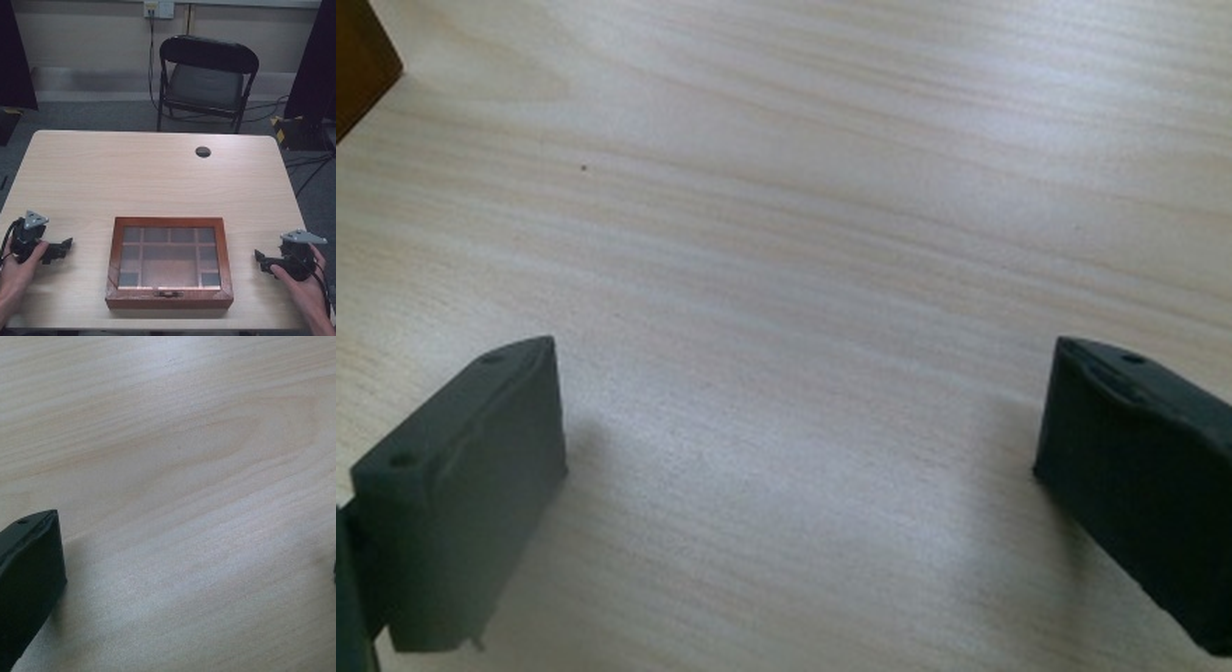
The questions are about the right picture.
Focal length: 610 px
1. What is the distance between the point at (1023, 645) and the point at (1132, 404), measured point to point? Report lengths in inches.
Approx. 1.7 in.
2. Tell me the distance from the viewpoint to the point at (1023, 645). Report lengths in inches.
Approx. 3.6 in.
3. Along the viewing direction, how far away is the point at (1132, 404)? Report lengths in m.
Approx. 0.074 m.
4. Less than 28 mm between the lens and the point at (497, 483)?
No.
